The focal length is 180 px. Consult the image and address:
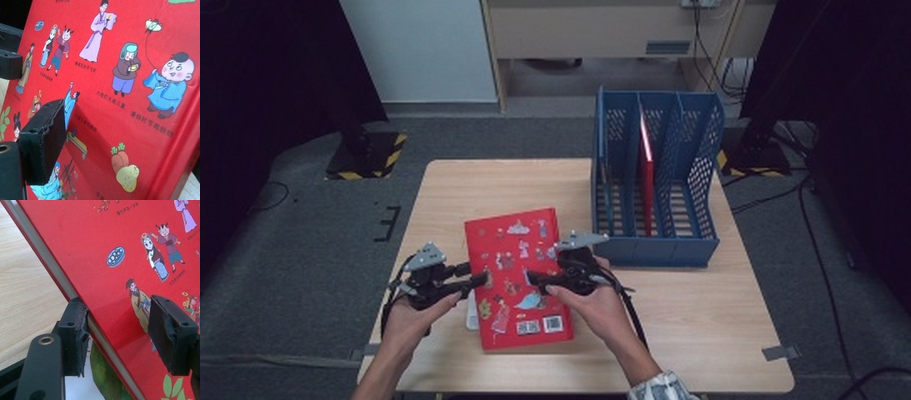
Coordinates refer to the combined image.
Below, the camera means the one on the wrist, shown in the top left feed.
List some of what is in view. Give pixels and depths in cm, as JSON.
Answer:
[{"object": "book", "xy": [135, 62], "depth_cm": 7.0}]

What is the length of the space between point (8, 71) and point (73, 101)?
0.09 metres

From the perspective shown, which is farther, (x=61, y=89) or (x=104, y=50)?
(x=61, y=89)

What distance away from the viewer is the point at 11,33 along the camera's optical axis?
17.7cm

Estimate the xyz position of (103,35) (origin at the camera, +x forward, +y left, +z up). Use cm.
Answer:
(8.5, -0.2, 3.1)

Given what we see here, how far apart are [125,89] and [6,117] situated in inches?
5.91

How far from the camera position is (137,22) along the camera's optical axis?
0.238 feet

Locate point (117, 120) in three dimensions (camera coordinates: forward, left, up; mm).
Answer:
(72, -7, -8)

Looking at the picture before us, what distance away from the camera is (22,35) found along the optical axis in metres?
0.17

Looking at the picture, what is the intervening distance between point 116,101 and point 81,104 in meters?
0.02

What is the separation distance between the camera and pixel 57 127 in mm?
76

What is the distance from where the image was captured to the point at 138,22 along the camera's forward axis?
0.07 m

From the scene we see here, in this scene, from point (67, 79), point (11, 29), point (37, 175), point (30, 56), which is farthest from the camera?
point (11, 29)

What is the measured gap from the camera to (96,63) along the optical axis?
3.43 inches

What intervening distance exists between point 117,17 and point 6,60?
0.10 m

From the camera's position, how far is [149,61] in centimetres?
6.6

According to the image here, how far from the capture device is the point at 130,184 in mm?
64

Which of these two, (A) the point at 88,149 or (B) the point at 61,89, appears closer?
(A) the point at 88,149
